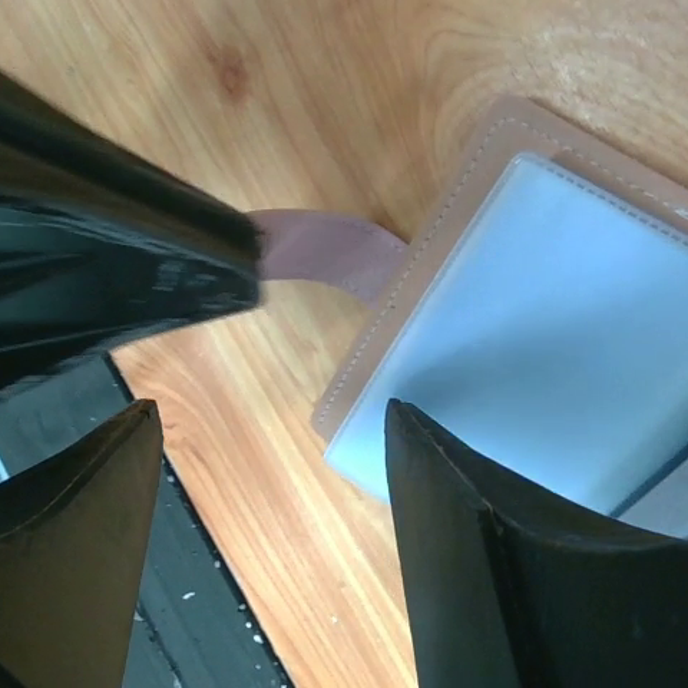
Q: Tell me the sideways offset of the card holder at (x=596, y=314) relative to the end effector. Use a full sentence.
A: The off-center distance of the card holder at (x=596, y=314) from the gripper centerline is 2.9 inches to the right.
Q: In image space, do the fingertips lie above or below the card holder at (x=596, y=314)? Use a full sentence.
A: The fingertips appear below the card holder at (x=596, y=314) in the picture.
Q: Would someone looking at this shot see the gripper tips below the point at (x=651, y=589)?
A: No.
